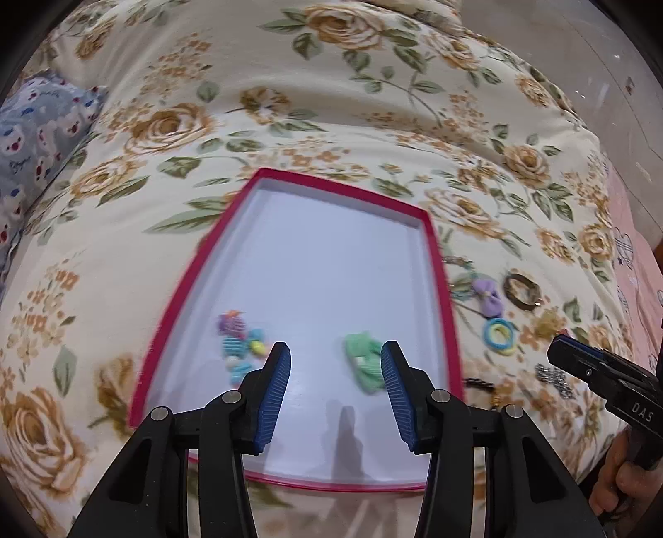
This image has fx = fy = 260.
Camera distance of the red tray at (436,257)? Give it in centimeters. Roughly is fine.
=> 25 centimeters.
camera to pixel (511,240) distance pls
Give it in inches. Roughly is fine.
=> 13 inches.
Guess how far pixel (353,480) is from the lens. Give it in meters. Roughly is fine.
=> 0.13 meters.
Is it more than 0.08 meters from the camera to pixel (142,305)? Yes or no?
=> Yes.
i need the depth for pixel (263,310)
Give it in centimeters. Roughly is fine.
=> 19 centimeters.
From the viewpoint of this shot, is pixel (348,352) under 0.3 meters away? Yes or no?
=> Yes.
